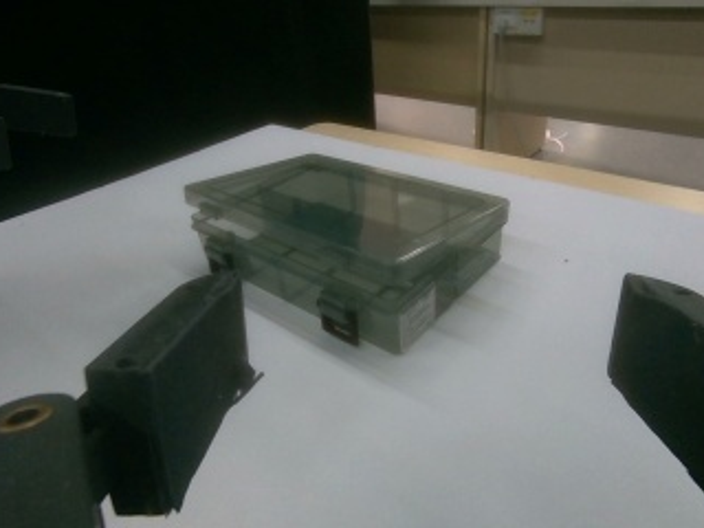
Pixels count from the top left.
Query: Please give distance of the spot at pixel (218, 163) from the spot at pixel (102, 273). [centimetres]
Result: 22.4 centimetres
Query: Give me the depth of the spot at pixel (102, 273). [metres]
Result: 0.390 metres
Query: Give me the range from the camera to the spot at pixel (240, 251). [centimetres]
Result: 33.8 centimetres
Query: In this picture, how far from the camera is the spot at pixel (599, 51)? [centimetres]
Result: 142.9 centimetres
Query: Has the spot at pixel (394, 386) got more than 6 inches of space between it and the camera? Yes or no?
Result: yes
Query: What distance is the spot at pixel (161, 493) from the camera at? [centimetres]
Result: 7.0 centimetres
